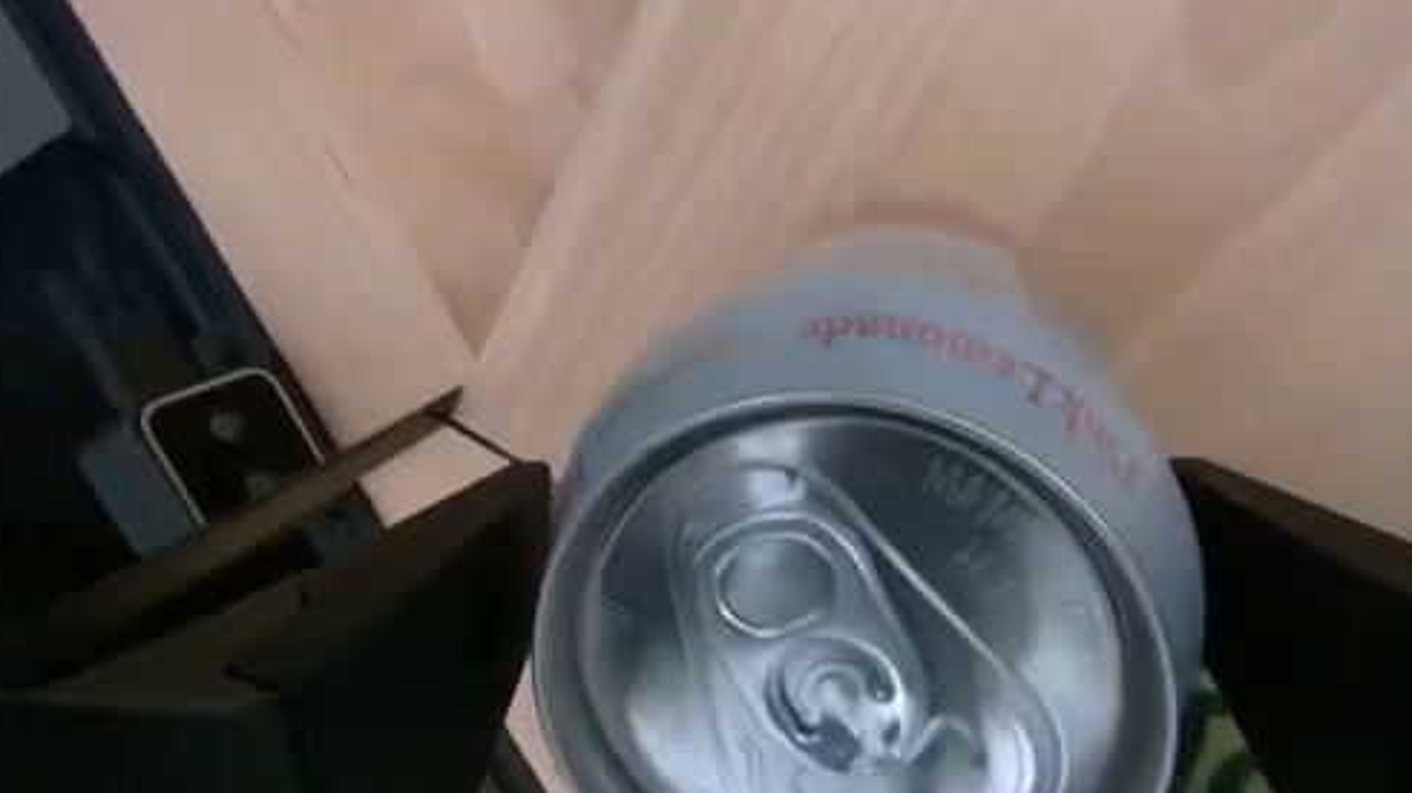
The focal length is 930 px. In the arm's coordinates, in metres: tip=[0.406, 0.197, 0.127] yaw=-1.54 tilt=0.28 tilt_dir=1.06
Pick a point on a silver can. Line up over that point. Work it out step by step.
Silver can: at (869, 573)
Going straight down, the gripper lands at: (870, 490)
Error right in the picture ≈ 0.003 m
Error up in the picture ≈ 0.002 m
Picture right, in the arm's axes = (cos(yaw), sin(yaw)) = (cos(-1.54), sin(-1.54)) = (0.031, -1.000)
Picture up, in the arm's axes = (-sin(yaw), cos(yaw)) = (1.000, 0.031)
Move = error right × picture right + error up × picture up = 0.003 × (0.031, -1.000) + 0.002 × (1.000, 0.031) = (0.002, -0.003) m
New position = tip + move = (0.406, 0.197) + (0.002, -0.003) = (0.408, 0.194) m
Length of the move = √(0.002² + (-0.003)²) = 0.004 m
Already lined up (within 0.02 m)? 0.004 < 0.02, so yes
